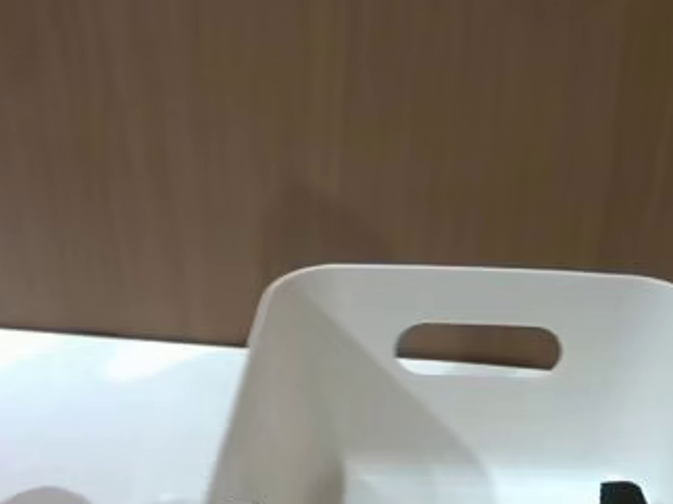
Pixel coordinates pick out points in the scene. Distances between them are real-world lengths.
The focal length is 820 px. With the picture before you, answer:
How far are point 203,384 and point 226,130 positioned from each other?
0.496ft

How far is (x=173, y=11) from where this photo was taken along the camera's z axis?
427mm

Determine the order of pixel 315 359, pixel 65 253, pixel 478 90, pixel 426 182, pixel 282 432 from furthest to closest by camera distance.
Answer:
pixel 65 253 → pixel 426 182 → pixel 478 90 → pixel 315 359 → pixel 282 432

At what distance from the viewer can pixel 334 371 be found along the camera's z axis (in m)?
0.40

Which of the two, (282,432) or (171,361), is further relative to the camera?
(171,361)

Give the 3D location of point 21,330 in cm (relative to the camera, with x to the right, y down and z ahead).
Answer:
(-20.0, 5.0, 54.5)

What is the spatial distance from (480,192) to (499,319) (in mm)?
96

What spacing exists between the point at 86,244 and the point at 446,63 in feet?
0.79

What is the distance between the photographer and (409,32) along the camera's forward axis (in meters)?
0.41

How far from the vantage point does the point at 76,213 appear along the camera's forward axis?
0.50 meters

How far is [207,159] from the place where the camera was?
1.526 ft

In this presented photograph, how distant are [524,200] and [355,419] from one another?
151 mm

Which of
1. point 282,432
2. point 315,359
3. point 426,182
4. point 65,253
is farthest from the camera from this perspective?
point 65,253

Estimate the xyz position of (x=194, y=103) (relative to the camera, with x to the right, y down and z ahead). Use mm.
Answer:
(-75, -80, 450)

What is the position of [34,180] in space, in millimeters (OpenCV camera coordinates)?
(-172, -41, 489)

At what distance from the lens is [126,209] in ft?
1.60

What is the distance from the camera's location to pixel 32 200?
0.49 m

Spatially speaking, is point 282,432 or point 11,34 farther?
point 11,34

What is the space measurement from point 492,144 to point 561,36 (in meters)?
0.07

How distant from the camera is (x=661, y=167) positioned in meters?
0.43

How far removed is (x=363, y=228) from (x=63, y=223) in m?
0.18

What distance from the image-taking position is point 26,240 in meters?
0.51

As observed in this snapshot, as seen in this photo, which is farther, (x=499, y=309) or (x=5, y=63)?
(x=5, y=63)
